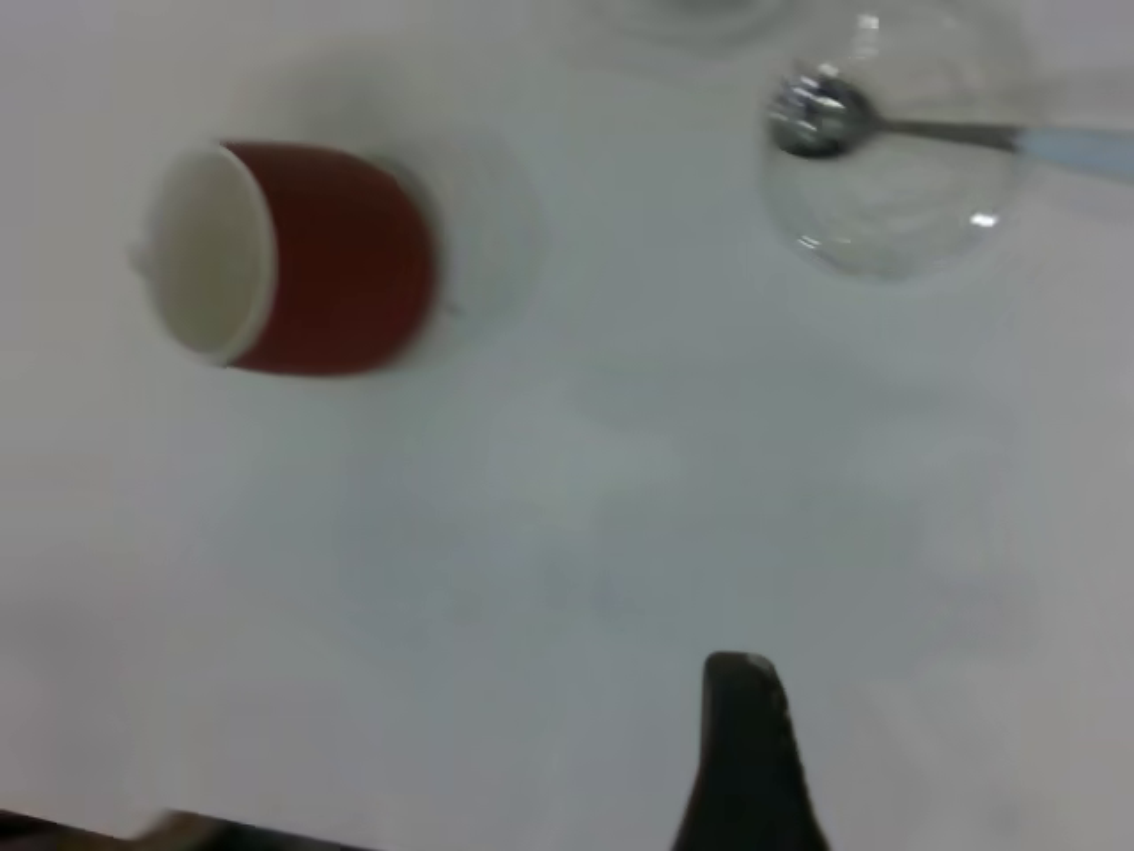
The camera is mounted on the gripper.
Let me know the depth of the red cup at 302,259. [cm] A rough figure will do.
39 cm
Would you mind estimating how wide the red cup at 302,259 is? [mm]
117 mm
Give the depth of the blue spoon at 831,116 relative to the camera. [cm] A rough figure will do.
36 cm
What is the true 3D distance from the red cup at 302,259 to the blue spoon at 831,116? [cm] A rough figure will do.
19 cm
